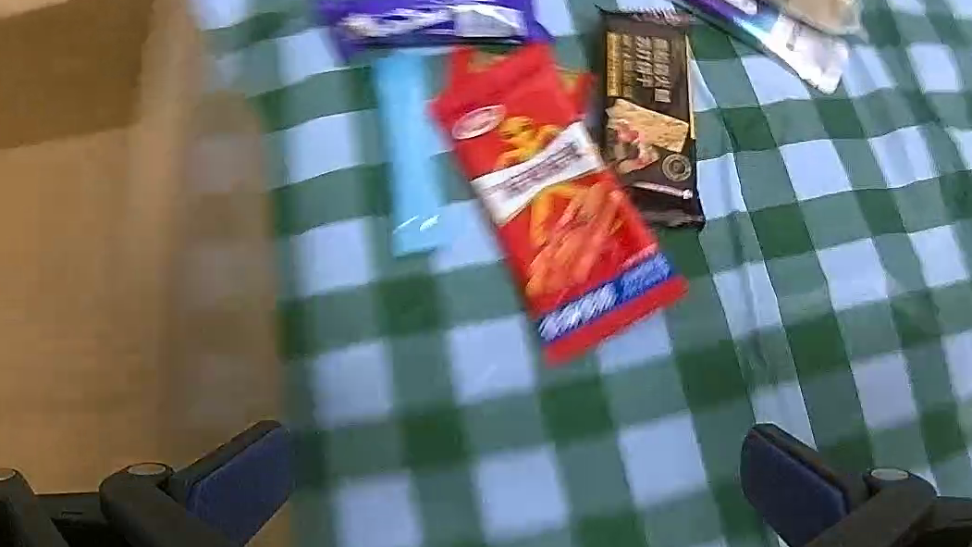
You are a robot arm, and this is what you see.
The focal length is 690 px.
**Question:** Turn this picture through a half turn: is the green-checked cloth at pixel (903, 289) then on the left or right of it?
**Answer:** left

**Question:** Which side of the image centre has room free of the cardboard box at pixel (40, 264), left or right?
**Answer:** right

